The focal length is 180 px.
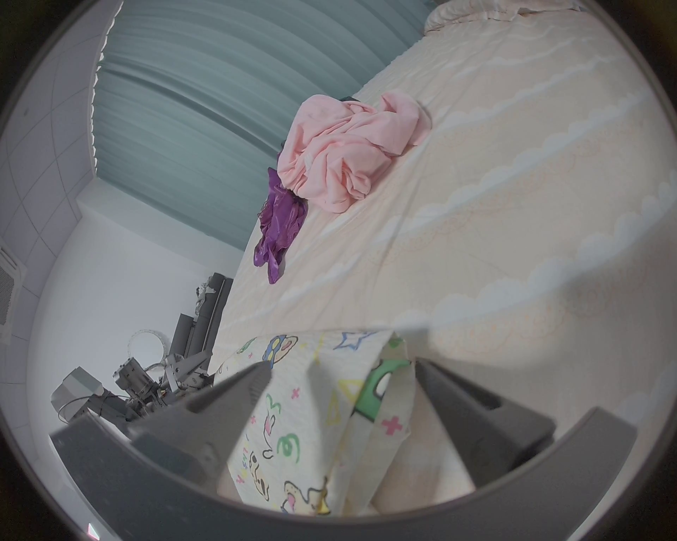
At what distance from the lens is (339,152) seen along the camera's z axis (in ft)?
0.575

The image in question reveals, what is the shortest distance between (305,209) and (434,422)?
39.1cm

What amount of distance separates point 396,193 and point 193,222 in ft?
8.780

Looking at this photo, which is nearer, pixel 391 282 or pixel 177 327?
pixel 391 282

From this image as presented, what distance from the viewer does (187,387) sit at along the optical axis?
205 mm

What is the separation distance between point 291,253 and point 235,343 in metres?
0.310

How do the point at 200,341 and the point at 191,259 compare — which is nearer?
the point at 200,341

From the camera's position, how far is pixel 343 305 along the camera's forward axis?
157mm

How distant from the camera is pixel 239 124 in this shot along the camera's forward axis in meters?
1.065

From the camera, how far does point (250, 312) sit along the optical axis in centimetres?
41.0

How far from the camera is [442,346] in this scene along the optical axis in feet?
0.278

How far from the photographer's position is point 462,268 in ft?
0.300

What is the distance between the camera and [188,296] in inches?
77.91

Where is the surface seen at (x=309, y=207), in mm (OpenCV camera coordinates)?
(-60, -132, 367)

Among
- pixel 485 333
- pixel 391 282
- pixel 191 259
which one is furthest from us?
pixel 191 259

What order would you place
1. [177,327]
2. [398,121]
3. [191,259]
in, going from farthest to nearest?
[191,259]
[177,327]
[398,121]

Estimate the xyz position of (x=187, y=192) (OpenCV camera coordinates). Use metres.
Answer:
(-1.671, -0.870, 1.568)

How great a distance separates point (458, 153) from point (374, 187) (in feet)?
0.314

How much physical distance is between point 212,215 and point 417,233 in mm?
2447

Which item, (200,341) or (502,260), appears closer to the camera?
(502,260)

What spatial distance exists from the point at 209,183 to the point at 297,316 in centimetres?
206.1

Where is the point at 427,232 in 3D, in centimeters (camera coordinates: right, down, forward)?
(6.2, -2.7, 11.8)

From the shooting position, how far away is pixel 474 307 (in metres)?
0.080
